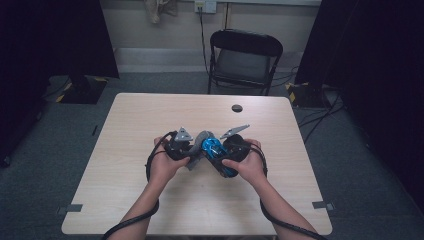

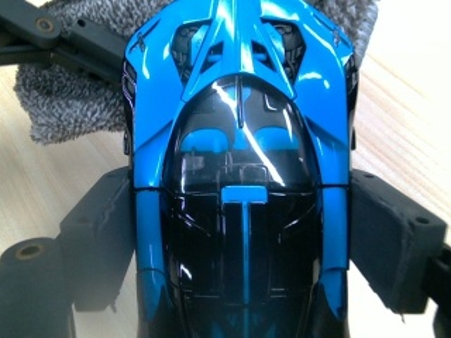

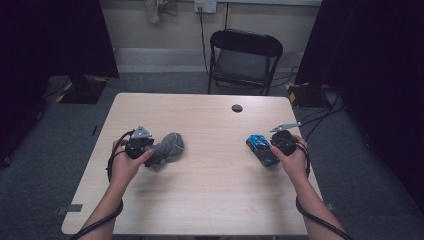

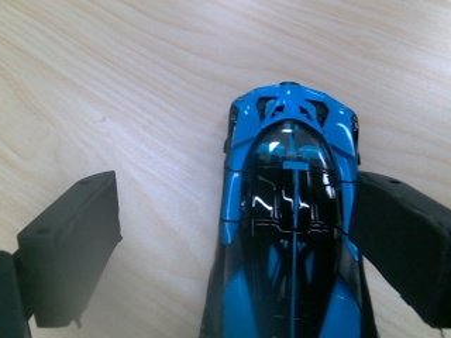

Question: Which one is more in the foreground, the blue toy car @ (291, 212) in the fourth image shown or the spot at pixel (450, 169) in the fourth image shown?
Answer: The blue toy car @ (291, 212) in the fourth image shown

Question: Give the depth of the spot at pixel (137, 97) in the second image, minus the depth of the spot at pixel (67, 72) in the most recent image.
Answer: -13.0 centimeters

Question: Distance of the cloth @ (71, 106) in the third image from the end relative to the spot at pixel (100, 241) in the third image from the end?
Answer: 8.3 centimeters

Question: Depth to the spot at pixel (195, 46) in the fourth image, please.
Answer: 21.4 centimeters

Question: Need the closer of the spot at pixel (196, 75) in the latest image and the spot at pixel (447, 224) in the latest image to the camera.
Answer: The spot at pixel (447, 224) in the latest image

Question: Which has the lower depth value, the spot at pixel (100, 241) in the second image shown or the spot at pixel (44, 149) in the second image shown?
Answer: The spot at pixel (100, 241) in the second image shown

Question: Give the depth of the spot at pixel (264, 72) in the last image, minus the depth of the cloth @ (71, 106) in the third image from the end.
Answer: 8.0 centimeters

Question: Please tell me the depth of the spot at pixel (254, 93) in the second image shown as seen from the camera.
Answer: 7.7 centimeters

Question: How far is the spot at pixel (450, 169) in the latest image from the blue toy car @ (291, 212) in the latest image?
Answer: 11.2 centimeters

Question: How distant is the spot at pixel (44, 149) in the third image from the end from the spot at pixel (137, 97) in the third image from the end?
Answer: 16.1 centimeters

